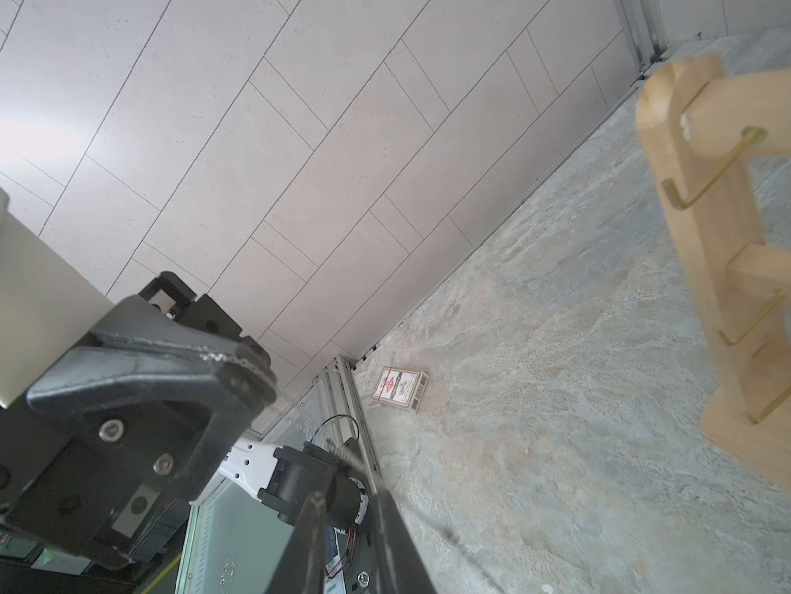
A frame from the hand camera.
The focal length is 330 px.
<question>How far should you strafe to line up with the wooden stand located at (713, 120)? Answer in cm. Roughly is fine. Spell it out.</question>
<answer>thirteen centimetres to the right</answer>
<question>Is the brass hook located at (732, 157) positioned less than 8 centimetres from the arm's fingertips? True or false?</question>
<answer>false</answer>
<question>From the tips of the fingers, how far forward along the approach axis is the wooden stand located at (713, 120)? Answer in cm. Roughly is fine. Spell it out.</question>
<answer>eight centimetres</answer>
